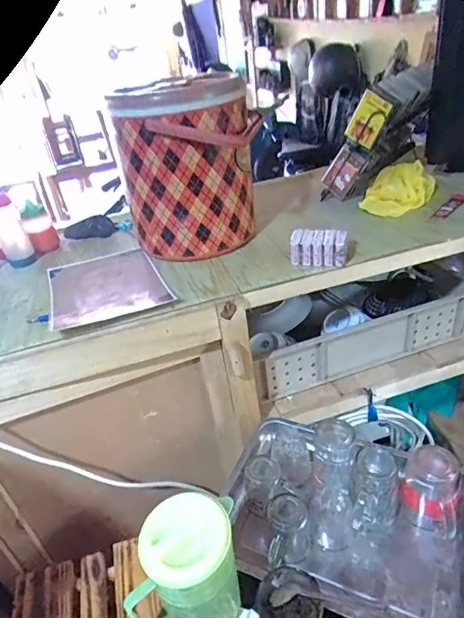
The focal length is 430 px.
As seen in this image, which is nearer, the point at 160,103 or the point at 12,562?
the point at 160,103

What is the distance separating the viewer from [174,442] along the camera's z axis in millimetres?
914

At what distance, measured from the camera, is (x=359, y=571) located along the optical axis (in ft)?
2.064

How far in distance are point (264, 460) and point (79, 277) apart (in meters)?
0.527

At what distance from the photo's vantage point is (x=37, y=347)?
27.85 inches

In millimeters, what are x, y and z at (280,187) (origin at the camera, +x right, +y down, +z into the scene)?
(120, -303, 1078)

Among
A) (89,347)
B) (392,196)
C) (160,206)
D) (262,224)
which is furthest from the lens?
(262,224)

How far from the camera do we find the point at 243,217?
90.2 cm

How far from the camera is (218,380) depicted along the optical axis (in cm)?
86.5

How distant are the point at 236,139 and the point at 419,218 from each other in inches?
17.00

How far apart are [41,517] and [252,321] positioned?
2.385 ft

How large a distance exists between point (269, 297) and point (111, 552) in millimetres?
565

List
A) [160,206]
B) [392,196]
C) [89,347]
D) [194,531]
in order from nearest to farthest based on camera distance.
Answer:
[194,531] < [89,347] < [160,206] < [392,196]

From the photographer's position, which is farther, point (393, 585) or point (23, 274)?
point (23, 274)

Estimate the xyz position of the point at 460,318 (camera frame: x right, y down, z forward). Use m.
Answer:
(0.553, 0.022, 1.049)

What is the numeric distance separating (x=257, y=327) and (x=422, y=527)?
0.735m

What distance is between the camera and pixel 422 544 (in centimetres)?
66.1

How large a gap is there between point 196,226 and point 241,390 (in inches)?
13.35

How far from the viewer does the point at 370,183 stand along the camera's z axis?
101.4cm

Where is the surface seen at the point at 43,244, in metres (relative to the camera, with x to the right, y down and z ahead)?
(-0.448, -0.153, 1.029)

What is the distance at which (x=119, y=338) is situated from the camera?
0.751 metres

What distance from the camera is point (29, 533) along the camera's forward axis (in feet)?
2.944

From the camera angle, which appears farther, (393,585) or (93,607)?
(93,607)
